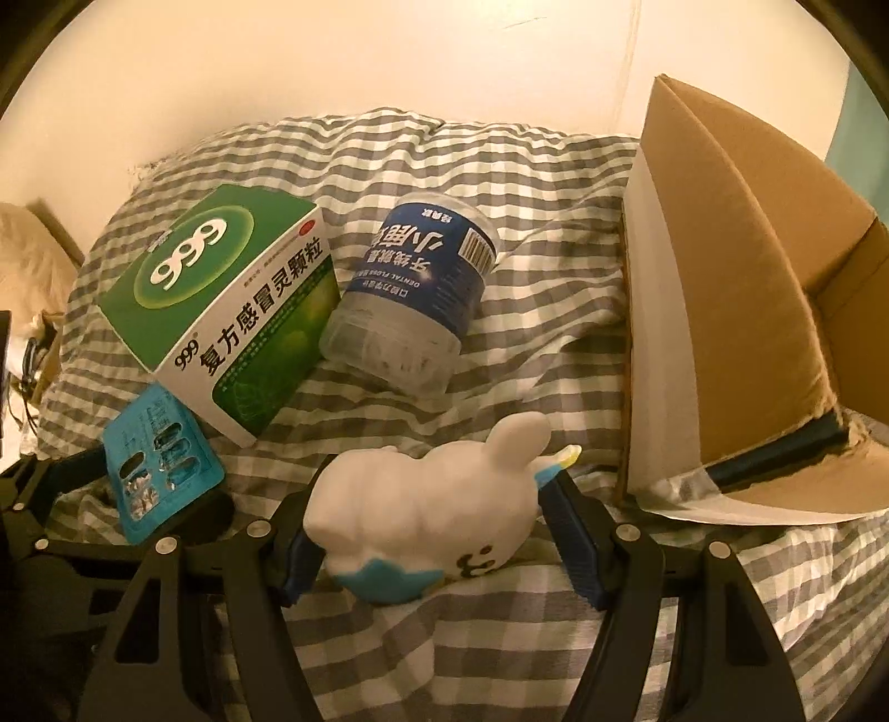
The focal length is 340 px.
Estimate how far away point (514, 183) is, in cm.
20.3
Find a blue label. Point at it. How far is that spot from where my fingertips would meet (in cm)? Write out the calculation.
Where the fingertips would meet: pixel (448, 466), depth ≈ 12.9 cm
Blue label: pixel (416, 299), depth ≈ 13.1 cm
Forward = object depth − fingertip depth = 13.1 − 12.9 = 0.2 cm
Right of the fingertips ≈ -1.2 cm
Down from the fingertips ≈ -6.4 cm
Straight-line distance = √(forward² + right² + down²) = √(0.2² + (-1.2)² + (-6.4)²) = 6.5 cm
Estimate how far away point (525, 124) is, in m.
0.235
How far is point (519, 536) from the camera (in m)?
0.085
